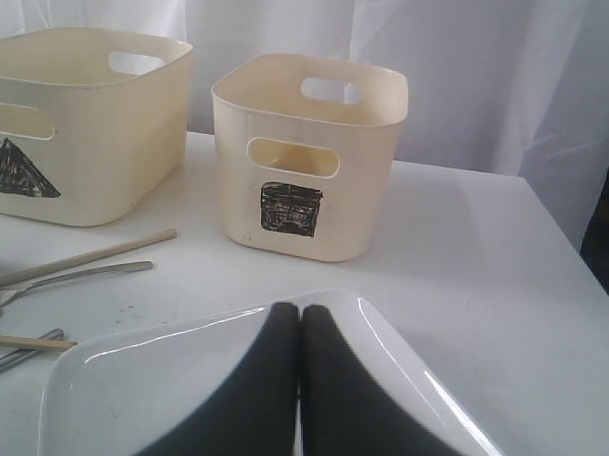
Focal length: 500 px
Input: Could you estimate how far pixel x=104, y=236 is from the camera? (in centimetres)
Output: Pixel x=104, y=236 sits about 50.3 centimetres away.
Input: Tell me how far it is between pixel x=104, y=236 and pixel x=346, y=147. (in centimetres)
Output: Straight line: 26.5 centimetres.
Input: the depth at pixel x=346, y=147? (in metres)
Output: Its depth is about 0.402 metres.
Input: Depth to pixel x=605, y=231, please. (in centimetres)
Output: 83.6 centimetres.
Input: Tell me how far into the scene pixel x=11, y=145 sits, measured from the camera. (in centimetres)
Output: Roughly 45.0 centimetres.
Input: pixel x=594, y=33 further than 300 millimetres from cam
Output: yes
